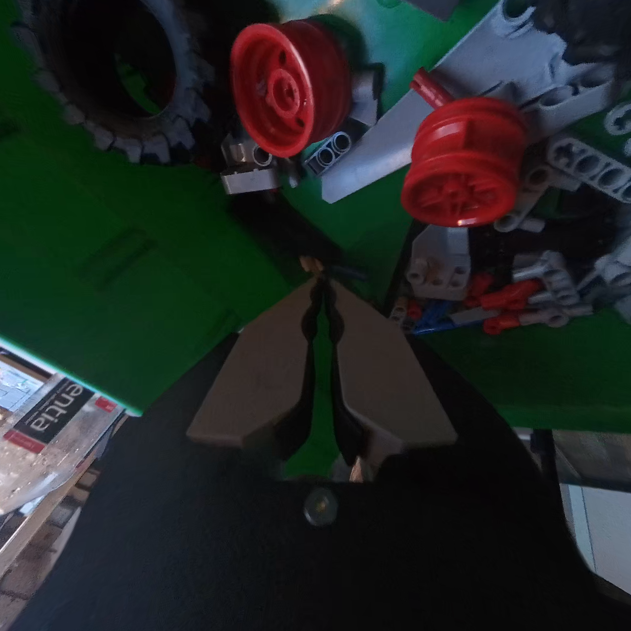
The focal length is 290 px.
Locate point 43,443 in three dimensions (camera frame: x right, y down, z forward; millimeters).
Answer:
(-220, 103, 243)

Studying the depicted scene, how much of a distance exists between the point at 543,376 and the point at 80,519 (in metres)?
0.147

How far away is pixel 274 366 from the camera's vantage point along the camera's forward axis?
0.276 feet

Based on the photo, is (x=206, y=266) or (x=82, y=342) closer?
(x=82, y=342)

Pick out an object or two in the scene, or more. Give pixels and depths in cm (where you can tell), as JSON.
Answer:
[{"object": "green bin", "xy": [132, 262], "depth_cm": 10.6}, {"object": "small tan pin", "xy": [310, 263]}, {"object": "black tyre", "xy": [113, 59], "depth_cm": 9.3}]

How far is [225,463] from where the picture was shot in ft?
0.202

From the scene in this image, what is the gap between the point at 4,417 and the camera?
252.2 cm

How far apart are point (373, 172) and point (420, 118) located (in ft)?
0.076

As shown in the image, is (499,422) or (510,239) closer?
(499,422)

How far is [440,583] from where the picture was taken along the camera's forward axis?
1.66 inches

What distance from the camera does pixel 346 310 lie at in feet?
0.351

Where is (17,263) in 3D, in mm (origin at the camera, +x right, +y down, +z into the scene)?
(-87, -16, 86)

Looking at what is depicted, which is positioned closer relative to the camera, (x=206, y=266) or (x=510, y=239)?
(x=510, y=239)

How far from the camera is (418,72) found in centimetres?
7.5

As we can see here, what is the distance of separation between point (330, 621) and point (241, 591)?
0.013 meters

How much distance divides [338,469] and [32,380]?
270.5 centimetres

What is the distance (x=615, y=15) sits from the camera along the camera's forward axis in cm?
3.8

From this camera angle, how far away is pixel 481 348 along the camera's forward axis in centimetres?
13.5
